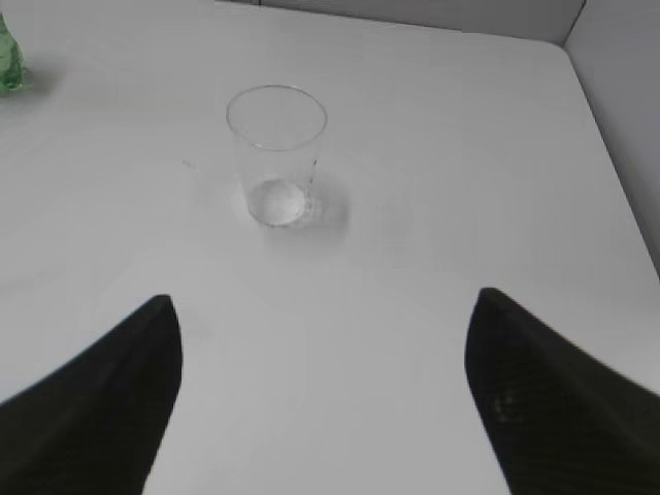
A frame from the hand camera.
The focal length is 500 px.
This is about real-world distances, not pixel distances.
- the point at (69, 380) to the point at (476, 374) dist: 0.08 meters
- the point at (476, 374) observed depth: 0.12 meters
- direct distance the point at (475, 361)–the point at (574, 366): 0.03 meters
- farther from lens, the point at (177, 67) or the point at (574, 366): The point at (177, 67)
- the point at (470, 39) to the point at (626, 292) straight line: 0.35 meters
- farther item, the point at (69, 380) vs the point at (626, 292): The point at (626, 292)
